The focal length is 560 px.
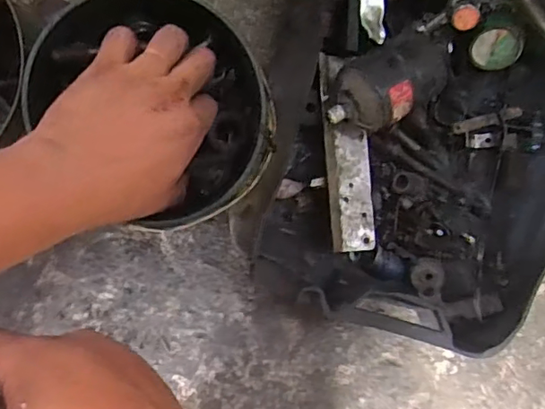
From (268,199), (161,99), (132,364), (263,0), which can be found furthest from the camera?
(263,0)

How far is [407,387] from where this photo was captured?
0.663m

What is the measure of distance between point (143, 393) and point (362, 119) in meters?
0.360

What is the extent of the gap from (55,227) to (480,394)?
22.11 inches

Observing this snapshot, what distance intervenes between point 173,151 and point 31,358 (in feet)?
0.528

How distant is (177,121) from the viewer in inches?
14.31

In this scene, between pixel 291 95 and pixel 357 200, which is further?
pixel 357 200

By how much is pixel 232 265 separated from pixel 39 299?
0.693ft

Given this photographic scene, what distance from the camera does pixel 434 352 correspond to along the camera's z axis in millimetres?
667

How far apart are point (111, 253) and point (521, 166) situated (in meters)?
0.459

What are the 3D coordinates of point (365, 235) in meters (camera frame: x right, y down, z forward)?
(0.098, 0.033, 0.588)

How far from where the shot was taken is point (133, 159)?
1.134ft

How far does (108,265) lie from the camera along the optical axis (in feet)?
1.996

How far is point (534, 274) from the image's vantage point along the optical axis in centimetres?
58.6

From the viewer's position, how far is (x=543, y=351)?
0.668m

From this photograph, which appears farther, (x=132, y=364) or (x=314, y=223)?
(x=314, y=223)

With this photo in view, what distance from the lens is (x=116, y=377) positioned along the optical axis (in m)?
0.260

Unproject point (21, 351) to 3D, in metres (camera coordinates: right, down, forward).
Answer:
(-0.117, 0.068, 0.258)

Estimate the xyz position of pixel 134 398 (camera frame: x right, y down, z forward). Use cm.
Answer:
(-6.3, 8.9, 25.4)

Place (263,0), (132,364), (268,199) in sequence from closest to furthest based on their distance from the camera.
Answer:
(132,364) < (268,199) < (263,0)

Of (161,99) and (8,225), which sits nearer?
(8,225)

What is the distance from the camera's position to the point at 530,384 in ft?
2.224

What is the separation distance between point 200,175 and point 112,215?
120 millimetres
